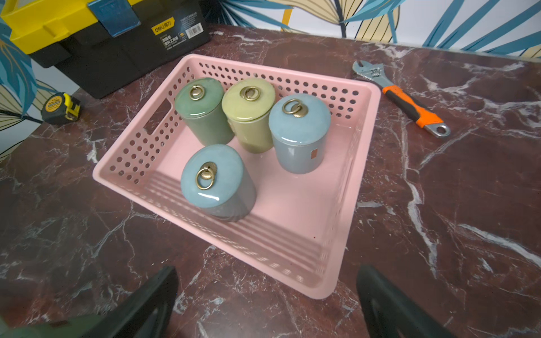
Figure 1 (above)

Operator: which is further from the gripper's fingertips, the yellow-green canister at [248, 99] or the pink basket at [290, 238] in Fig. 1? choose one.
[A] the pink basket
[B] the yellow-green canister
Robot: [B] the yellow-green canister
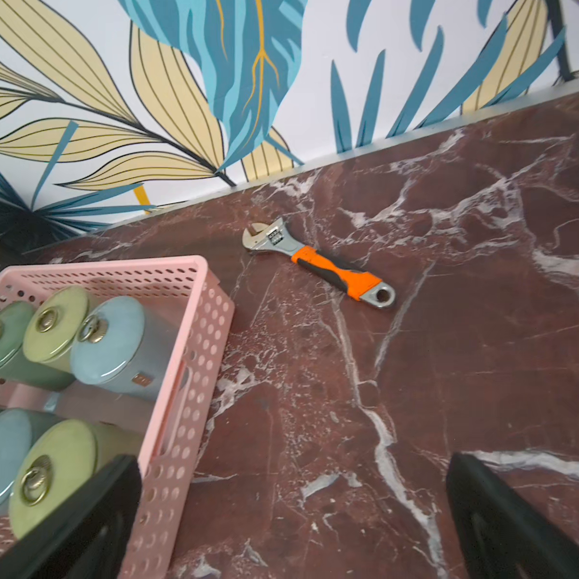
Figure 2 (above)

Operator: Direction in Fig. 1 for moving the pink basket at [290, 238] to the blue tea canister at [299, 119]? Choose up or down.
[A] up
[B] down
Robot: [A] up
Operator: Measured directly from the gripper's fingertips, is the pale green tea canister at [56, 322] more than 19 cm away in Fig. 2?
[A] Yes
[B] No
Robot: [A] Yes
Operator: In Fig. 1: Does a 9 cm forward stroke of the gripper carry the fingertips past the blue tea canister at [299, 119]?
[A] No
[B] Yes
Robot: [A] No
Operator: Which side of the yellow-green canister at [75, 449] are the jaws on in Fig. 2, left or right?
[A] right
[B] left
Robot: [A] right
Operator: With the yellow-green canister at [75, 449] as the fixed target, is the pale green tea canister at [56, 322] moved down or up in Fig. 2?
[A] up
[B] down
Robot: [B] down
